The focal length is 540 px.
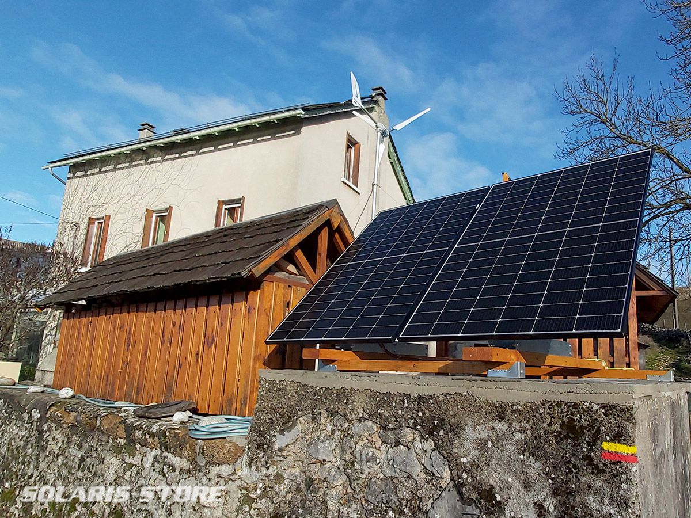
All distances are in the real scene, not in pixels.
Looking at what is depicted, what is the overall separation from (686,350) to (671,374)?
55.3 ft

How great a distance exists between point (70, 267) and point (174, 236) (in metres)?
4.87

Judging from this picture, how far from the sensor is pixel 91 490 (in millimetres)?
6508

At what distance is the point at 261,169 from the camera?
15.2 metres

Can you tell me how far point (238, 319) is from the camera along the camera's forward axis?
6.39 metres

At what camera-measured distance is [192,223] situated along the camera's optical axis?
54.3 ft

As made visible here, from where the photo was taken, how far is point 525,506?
11.0 feet

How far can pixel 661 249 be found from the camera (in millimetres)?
14211

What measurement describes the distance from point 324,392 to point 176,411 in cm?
252

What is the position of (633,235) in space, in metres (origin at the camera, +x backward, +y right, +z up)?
(-4.09, 2.19, 0.18)

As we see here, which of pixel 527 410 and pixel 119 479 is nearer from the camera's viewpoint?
pixel 527 410

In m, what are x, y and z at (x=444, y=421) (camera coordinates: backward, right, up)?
(-3.88, 0.71, -1.17)

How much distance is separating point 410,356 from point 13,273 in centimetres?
1720

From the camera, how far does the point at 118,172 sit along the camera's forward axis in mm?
19234

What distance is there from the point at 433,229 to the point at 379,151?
11682 mm

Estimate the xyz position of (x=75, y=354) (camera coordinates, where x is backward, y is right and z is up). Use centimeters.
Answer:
(-938, -470, -166)

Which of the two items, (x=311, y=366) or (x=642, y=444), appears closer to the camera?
(x=642, y=444)

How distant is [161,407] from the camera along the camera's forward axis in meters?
6.48

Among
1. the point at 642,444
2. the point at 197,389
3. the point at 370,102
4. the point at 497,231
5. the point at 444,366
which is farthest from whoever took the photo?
the point at 370,102

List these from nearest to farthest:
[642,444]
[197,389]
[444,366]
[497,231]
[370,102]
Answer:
[642,444], [444,366], [497,231], [197,389], [370,102]

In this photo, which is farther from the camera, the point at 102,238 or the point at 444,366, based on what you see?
the point at 102,238

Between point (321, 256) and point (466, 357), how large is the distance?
370cm

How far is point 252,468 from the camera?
4.96 m
